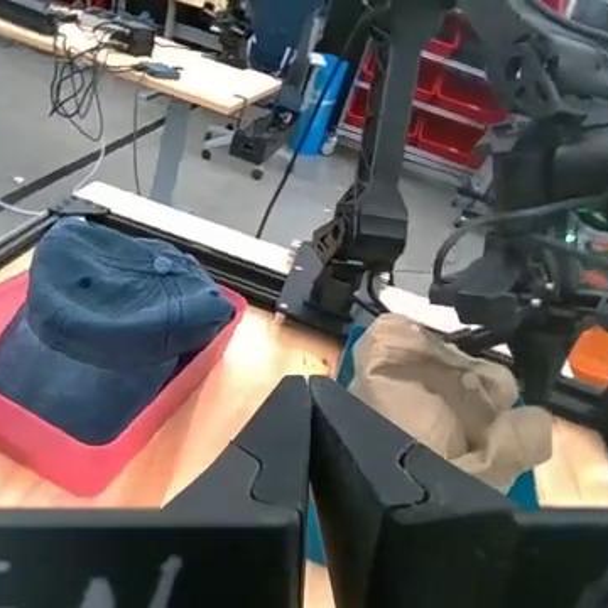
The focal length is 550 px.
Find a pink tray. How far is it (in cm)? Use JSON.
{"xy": [76, 465], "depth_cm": 38.4}
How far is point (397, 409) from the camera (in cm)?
44.6
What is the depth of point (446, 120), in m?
4.18
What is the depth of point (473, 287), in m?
0.41
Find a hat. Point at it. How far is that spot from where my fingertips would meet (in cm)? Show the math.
Where the fingertips would meet: pixel (310, 405), depth ~ 11.0 cm
Hat: pixel (125, 309), depth ~ 46.3 cm
Ahead = object depth - fingertip depth = 46.3 - 11.0 = 35.3 cm
Right of the fingertips ~ -12.3 cm
Down from the fingertips ~ -1.9 cm
Straight-line distance = sqrt(ahead**2 + right**2 + down**2) = sqrt(35.3**2 + (-12.3)**2 + (-1.9)**2) = 37.4 cm
